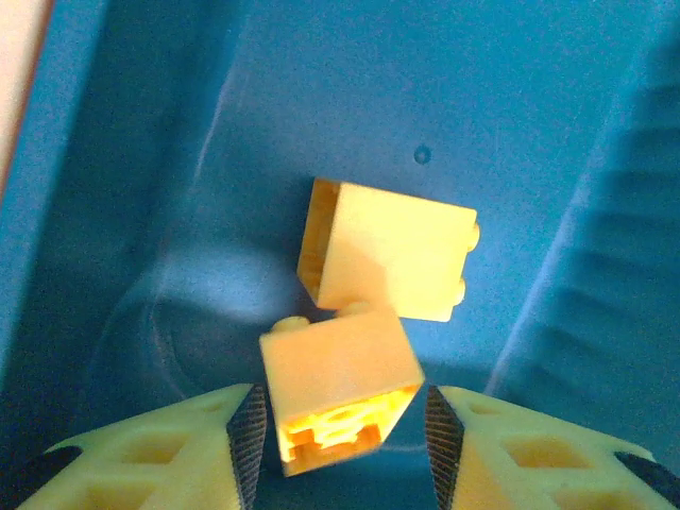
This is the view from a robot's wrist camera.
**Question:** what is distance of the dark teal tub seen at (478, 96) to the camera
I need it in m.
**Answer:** 0.137 m

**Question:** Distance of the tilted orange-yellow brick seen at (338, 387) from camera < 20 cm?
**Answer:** Yes

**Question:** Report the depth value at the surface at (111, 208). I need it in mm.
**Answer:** 81 mm

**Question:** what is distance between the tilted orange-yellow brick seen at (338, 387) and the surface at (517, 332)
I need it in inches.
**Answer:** 4.0 in

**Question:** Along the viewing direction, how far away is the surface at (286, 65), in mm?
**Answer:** 119 mm

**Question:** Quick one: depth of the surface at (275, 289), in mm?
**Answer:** 132 mm

